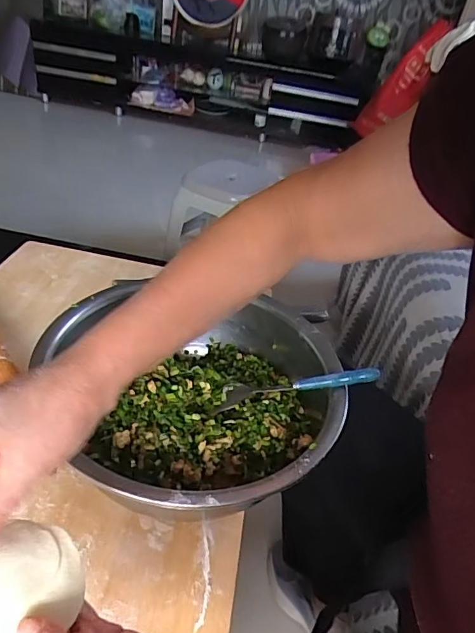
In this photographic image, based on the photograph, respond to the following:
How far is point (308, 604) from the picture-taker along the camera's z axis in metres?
0.667

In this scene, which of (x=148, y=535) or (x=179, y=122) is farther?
(x=179, y=122)

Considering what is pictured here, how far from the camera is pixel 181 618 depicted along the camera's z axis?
1.143 ft

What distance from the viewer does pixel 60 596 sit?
0.874 feet

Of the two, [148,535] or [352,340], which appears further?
[352,340]

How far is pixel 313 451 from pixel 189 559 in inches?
5.50

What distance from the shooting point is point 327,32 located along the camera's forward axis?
7.358ft

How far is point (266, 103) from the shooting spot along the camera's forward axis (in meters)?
2.357

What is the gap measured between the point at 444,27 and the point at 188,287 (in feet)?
7.713

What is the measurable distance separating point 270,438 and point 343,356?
0.786m

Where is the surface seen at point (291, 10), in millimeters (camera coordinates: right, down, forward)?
(242, -1377, 2053)

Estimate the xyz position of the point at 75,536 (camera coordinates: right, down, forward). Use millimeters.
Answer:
(-135, 184, 384)

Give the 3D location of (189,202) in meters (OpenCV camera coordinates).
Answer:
(-0.132, -0.313, 1.259)

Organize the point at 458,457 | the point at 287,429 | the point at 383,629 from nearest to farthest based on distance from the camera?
the point at 458,457 < the point at 287,429 < the point at 383,629

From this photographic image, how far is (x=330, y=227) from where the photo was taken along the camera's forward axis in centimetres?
32.5

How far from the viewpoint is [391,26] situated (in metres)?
2.157

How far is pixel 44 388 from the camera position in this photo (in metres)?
0.250

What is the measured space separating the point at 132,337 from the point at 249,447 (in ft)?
0.585

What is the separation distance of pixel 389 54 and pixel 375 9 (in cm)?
21.3

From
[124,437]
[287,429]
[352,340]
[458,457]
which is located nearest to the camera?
[458,457]

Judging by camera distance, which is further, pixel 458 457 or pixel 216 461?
pixel 216 461

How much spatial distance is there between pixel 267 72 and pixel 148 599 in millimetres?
2645

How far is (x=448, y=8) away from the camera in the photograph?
2109 mm
